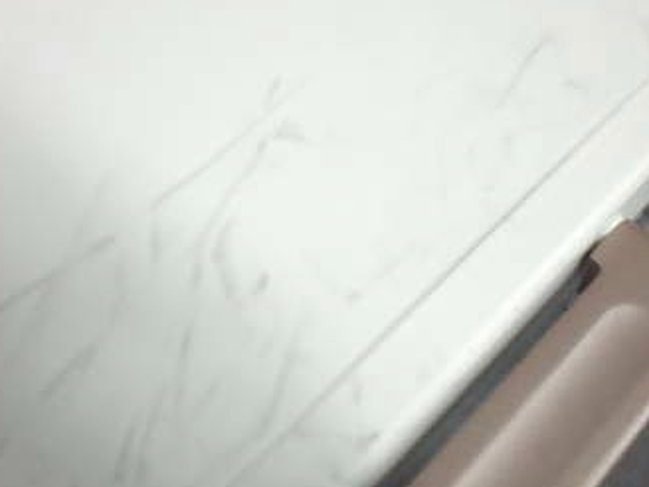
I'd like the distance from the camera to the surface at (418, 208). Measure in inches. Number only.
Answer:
5.9
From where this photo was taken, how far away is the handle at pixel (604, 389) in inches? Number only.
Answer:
5.8
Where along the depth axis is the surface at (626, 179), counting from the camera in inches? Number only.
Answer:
6.1
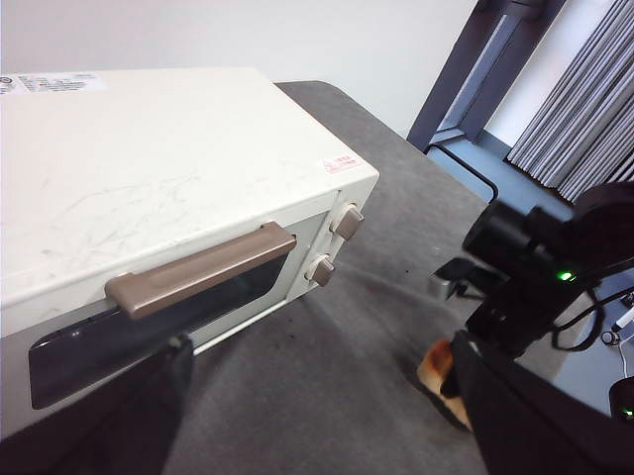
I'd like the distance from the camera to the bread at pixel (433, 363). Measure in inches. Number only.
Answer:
20.0
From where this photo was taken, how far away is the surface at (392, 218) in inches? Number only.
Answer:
31.1
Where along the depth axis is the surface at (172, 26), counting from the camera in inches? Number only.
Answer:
30.0
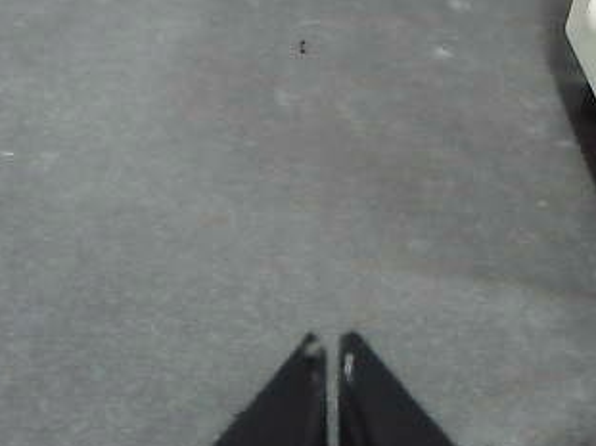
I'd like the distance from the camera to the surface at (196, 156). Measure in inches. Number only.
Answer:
14.5
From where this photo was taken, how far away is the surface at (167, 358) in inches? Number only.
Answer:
11.0
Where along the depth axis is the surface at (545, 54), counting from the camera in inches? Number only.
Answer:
18.7
